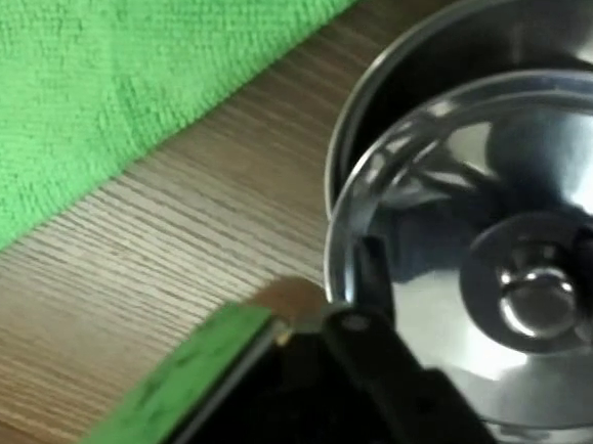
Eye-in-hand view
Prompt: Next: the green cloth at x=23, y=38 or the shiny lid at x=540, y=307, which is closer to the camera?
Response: The shiny lid.

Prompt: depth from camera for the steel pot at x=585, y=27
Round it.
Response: 16 cm.

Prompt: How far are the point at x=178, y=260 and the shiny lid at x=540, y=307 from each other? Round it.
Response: 11 cm.

